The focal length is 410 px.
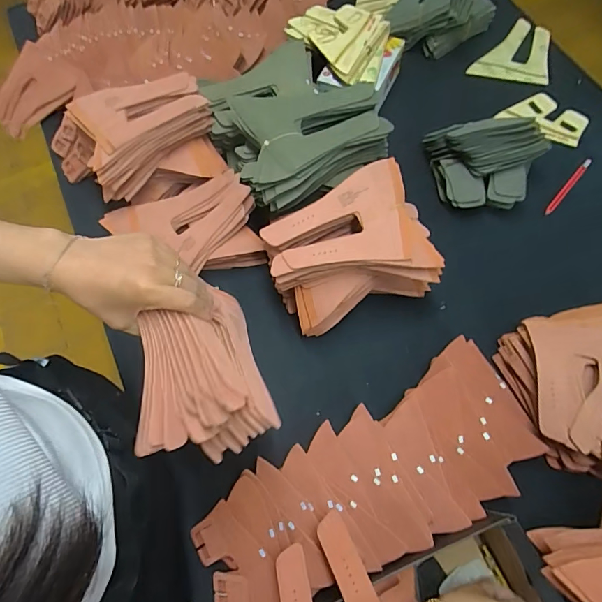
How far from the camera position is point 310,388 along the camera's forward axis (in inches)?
23.05

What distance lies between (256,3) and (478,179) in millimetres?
561

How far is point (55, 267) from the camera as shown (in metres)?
0.34

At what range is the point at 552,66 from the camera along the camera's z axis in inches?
31.82

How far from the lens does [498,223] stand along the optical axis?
0.67 meters

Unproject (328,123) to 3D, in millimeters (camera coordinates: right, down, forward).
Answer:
(38, -246, 568)

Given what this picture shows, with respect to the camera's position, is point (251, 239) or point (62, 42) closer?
point (251, 239)

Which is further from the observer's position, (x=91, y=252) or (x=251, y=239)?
(x=251, y=239)

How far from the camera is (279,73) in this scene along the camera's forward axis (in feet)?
2.20

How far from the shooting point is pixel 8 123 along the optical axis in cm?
78.7

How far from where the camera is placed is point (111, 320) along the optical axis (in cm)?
37.1

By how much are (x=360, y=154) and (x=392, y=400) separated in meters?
0.35

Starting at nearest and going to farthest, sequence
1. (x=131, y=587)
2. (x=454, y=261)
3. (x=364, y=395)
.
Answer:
(x=131, y=587) < (x=364, y=395) < (x=454, y=261)

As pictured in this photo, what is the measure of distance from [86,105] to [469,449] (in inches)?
28.47

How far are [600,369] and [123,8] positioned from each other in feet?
3.36

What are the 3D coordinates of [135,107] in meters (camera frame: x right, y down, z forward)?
(-0.245, -0.287, 0.610)

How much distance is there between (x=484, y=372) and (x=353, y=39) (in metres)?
0.60

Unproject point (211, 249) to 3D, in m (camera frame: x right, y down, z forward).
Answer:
(-0.134, -0.077, 0.614)

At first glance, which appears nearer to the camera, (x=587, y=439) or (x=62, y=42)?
(x=587, y=439)

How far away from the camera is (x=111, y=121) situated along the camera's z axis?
600 mm

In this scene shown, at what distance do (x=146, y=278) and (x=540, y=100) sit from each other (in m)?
0.79

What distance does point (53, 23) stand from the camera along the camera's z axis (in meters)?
0.79

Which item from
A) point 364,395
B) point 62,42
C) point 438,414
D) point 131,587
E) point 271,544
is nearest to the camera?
point 131,587
